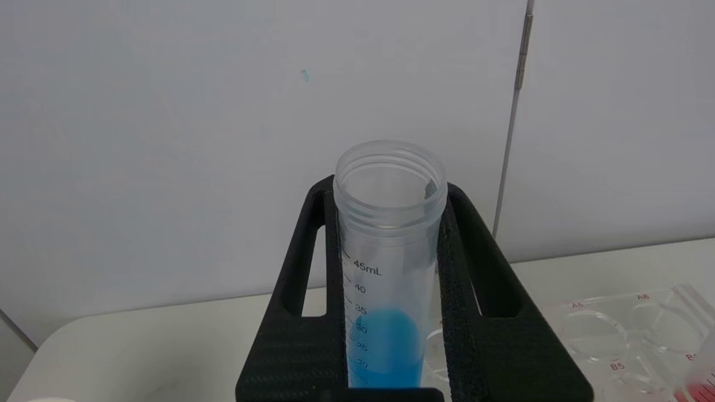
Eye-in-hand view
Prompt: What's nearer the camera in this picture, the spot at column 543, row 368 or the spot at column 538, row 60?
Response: spot at column 543, row 368

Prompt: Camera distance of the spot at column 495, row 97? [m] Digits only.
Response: 0.268

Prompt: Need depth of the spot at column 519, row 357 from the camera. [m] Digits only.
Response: 0.069

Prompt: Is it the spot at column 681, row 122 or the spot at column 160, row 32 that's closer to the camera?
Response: spot at column 160, row 32

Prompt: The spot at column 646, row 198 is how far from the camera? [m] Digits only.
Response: 0.341

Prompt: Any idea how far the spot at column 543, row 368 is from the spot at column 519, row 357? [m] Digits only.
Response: 0.004

